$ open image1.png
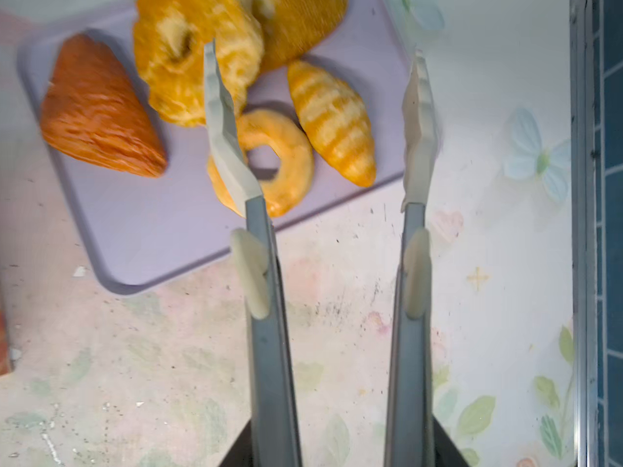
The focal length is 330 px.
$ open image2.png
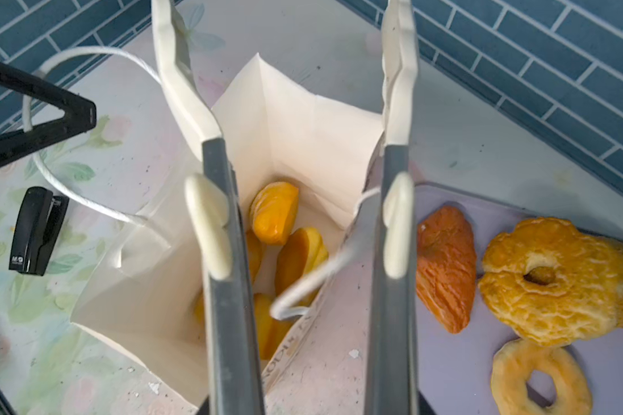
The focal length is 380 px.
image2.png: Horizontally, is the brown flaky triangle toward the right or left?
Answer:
right
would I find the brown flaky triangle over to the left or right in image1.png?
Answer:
left
